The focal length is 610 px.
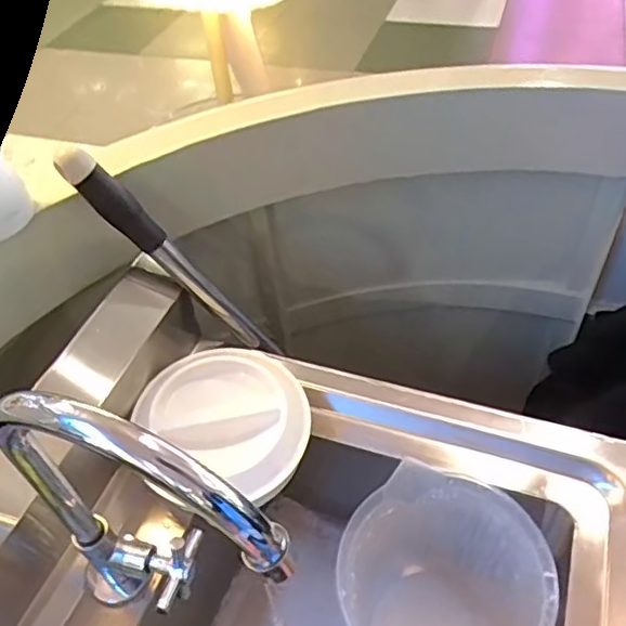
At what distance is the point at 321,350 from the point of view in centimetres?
87.4

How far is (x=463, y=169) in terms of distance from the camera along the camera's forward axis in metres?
0.68

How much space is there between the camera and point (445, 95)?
1.973 ft

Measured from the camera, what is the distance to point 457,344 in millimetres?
925

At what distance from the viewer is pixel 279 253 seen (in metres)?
0.77

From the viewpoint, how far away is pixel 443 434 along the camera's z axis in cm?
57.1

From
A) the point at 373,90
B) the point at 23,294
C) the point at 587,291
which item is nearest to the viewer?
the point at 23,294

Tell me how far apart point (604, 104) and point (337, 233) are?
330mm

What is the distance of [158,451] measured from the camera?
25.7 centimetres

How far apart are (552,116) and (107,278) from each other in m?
0.48

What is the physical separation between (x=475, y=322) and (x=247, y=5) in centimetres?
63.4

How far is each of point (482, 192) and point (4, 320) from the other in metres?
0.52

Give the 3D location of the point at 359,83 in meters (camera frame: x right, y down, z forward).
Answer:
(0.044, -0.220, 0.590)

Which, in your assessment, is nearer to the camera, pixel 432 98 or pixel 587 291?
pixel 432 98

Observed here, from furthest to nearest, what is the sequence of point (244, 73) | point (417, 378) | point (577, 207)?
point (244, 73) > point (417, 378) > point (577, 207)

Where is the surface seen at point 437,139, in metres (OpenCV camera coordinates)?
(0.129, -0.181, 0.640)

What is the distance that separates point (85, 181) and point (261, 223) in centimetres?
24.3

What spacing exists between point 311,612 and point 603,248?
22.16 inches

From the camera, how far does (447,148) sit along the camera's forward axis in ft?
2.15

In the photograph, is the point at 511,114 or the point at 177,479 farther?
the point at 511,114

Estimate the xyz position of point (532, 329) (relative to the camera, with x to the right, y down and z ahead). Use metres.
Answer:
(0.324, 0.025, 0.905)

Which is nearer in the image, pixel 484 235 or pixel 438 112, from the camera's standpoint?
pixel 438 112

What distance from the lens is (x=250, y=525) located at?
0.886 feet
